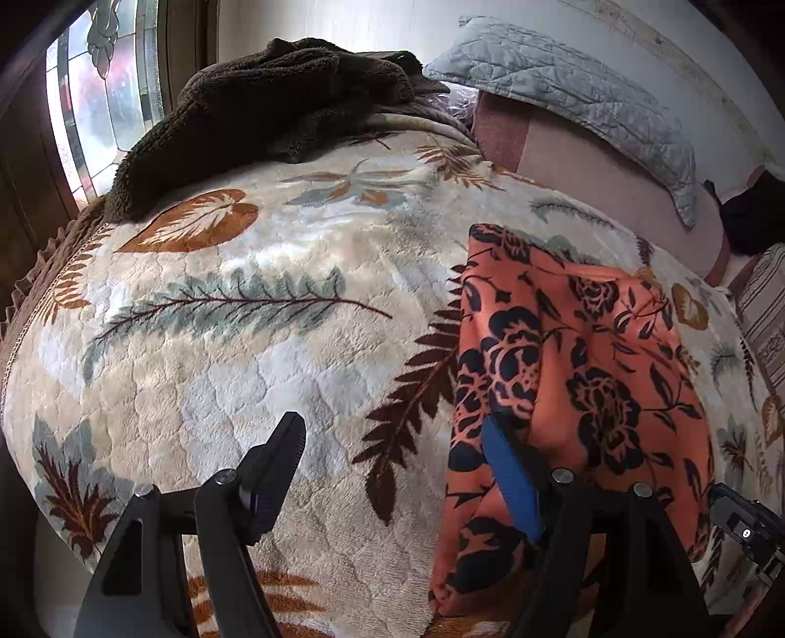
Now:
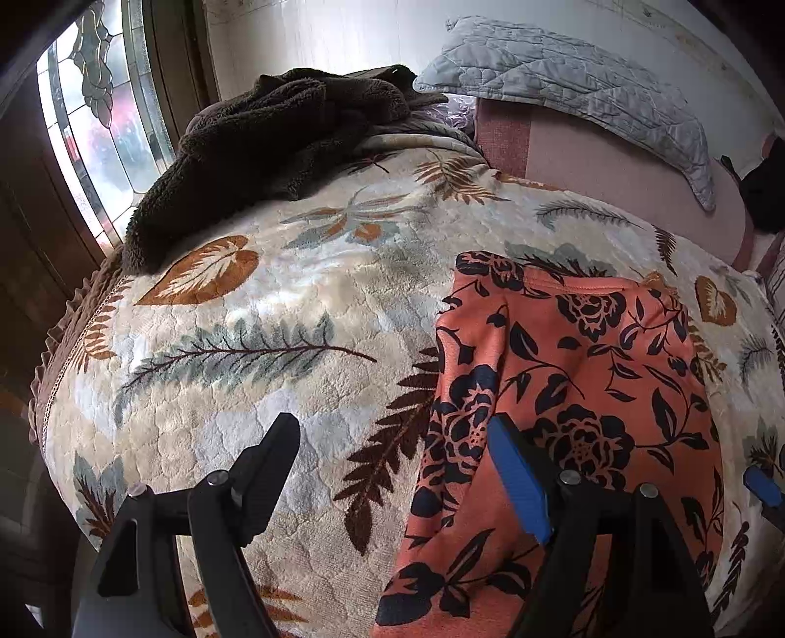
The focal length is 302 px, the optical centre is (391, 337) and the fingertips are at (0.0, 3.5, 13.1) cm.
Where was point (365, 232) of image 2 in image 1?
[371, 198]
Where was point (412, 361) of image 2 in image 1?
[428, 321]
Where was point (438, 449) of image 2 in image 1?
[472, 400]
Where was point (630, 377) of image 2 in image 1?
[629, 353]
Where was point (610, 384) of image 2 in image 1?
[614, 356]
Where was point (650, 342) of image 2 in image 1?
[640, 328]
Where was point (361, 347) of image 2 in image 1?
[375, 302]
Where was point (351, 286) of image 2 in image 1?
[364, 243]
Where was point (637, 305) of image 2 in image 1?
[629, 295]
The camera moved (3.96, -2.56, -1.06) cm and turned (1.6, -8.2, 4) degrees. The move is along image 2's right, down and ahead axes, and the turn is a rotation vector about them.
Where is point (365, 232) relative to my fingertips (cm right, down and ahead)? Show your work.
Match in image 1: (371, 198)
Lens distortion: small
Corrected for the turn = (371, 198) rotated by (-1.6, 8.2, -4) degrees = (405, 208)
Disparity in x = 405 - 365 = 40 px
Pixels from centre = 405 - 391 = 14 px
Depth = (focal length × move right - pixels from centre × move ahead) / disparity = (302 × 3.96 - 14 × (-1.06)) / 40 = (1195.92 - (-14.84)) / 40 = 1210.76 / 40 = 30.3 cm
Right of the camera ≈ -2.7 cm
Down from the camera ≈ -11.0 cm
From the fingertips = (right, down, depth) - fingertips = (-2.7, -11.0, 30.3) - (0.0, 3.5, 13.1) = (-2.7, -14.5, 17.2) cm
Between the fingers? no
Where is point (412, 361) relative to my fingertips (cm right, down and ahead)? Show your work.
Match in image 1: (428, 321)
Lens distortion: small
Corrected for the turn = (428, 321) rotated by (-1.6, 8.2, -4) degrees = (472, 325)
Disparity in x = 472 - 412 = 60 px
Pixels from centre = 472 - 391 = 81 px
Depth = (focal length × move right - pixels from centre × move ahead) / disparity = (302 × 3.96 - 81 × (-1.06)) / 60 = (1195.92 - (-85.86)) / 60 = 1281.78 / 60 = 21.4 cm
Right of the camera = (x - centre x) × depth / focal length = (412 - 391) × 21.4 / 302 = 1.5 cm
Down from the camera = (y - centre y) × depth / focal length = (361 - 337) × 21.4 / 302 = 1.7 cm
From the fingertips = (right, down, depth) - fingertips = (1.5, 1.7, 21.4) - (0.0, 3.5, 13.1) = (1.5, -1.8, 8.3) cm
Between the fingers? no
